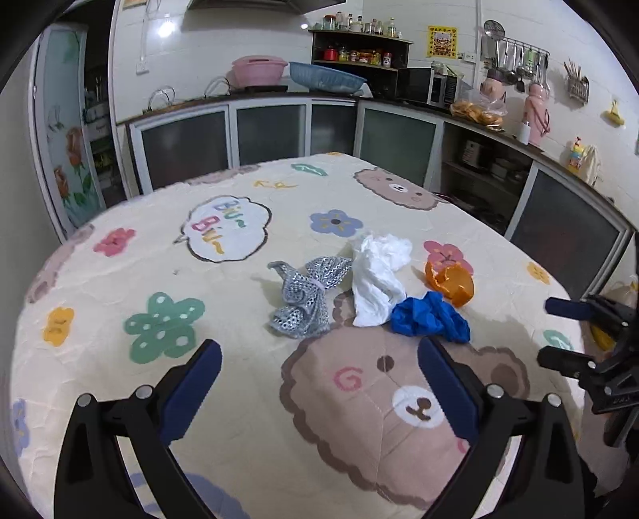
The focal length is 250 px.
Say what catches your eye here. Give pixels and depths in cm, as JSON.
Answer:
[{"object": "table", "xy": [119, 303], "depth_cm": 21.2}, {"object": "blue crumpled glove", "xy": [429, 317], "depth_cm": 19.8}, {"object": "white crumpled paper", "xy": [378, 275], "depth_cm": 22.5}, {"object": "silver shiny wrapper", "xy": [305, 298], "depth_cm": 20.7}, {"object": "orange peel", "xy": [451, 281], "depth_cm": 25.5}]

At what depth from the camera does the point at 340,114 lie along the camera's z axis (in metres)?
1.370

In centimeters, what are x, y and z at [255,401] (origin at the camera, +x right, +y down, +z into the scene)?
(-4.9, 9.8, 16.3)

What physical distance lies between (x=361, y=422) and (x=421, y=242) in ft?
0.914

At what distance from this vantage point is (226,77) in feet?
3.876

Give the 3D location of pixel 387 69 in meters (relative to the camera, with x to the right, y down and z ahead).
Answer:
(0.548, -1.643, 1.432)

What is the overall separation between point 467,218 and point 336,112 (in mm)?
1303

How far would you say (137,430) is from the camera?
0.045 meters

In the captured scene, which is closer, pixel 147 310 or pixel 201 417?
pixel 201 417

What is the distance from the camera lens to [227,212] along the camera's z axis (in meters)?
0.375

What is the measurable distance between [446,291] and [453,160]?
140.4 centimetres

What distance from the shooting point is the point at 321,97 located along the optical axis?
119.2 centimetres

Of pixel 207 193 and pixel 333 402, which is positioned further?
pixel 207 193

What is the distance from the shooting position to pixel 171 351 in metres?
0.183

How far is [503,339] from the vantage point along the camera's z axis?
213 mm

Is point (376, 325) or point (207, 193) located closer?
point (376, 325)

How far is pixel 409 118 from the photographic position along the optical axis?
45.07 inches

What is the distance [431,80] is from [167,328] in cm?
160.5
